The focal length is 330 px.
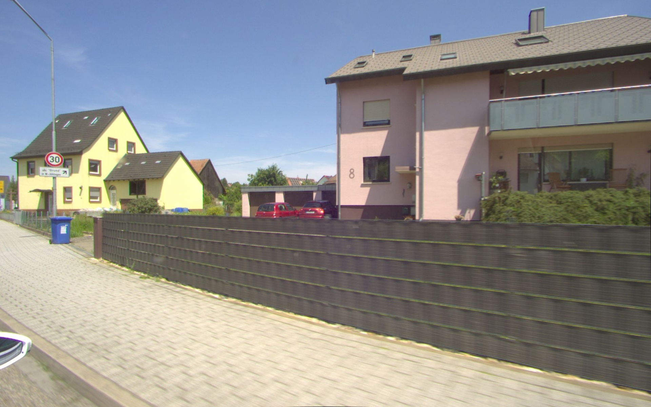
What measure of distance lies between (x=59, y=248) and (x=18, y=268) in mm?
3801

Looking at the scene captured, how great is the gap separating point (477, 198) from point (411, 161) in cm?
382

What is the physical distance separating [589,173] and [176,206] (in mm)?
35109

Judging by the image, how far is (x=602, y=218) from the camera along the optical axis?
10.4 metres

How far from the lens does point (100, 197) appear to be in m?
36.4

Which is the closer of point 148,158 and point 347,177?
point 347,177

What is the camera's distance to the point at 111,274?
281 inches

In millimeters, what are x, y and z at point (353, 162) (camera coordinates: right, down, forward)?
(1499, -2437, 17825)

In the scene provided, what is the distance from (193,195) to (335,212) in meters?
23.3

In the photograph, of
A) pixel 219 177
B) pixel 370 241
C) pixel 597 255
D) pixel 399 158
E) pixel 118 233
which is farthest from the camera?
pixel 219 177

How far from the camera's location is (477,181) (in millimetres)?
14326

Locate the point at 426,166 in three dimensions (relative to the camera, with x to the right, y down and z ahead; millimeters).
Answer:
(4530, -1890, 15077)

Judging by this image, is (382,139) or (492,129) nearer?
(492,129)

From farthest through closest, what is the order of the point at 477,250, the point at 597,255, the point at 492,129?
the point at 492,129 → the point at 477,250 → the point at 597,255

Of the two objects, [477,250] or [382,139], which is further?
[382,139]

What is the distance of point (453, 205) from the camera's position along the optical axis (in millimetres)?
14649

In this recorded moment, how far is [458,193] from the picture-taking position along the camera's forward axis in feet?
47.9

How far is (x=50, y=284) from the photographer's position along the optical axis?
6.41 meters

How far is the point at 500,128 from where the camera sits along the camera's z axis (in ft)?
43.3

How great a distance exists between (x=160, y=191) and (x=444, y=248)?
36.5m

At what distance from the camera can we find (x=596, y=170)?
14212mm

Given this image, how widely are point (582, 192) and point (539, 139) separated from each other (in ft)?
12.6

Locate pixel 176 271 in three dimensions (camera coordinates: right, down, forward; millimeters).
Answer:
(-2818, 1129, 6285)
